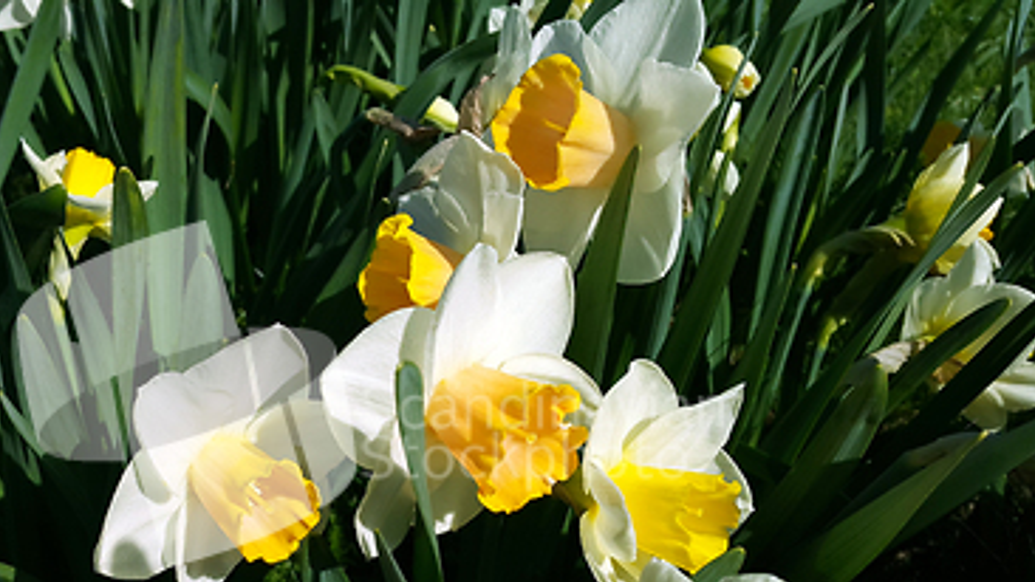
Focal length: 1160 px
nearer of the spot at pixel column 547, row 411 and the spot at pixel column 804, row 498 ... The spot at pixel column 547, row 411.
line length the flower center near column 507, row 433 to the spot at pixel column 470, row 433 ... 1 centimetre.
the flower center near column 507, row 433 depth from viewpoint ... 29 centimetres.
